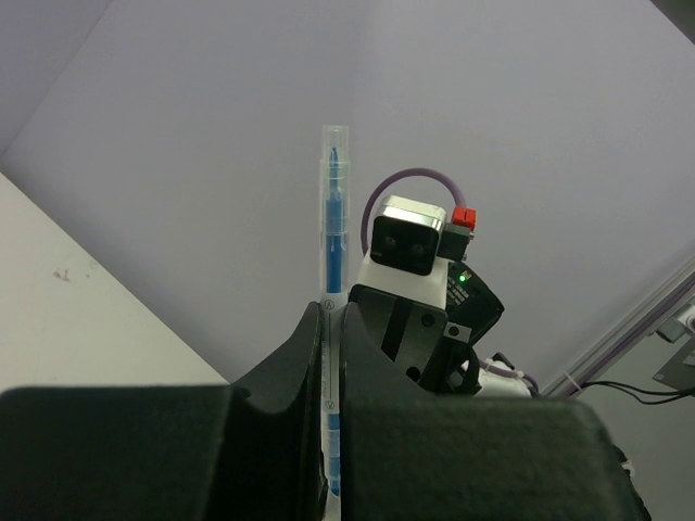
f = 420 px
The camera's distance to the spot at pixel (532, 303) comes out to 720 millimetres.
Along the camera's viewing axis, the spot at pixel (613, 355) is 698 millimetres out.
Looking through the camera, the spot at pixel (624, 42) is about 650 millimetres away.
The Euclidean distance from the spot at pixel (532, 303) to the spot at pixel (649, 206) measures 240 millimetres.
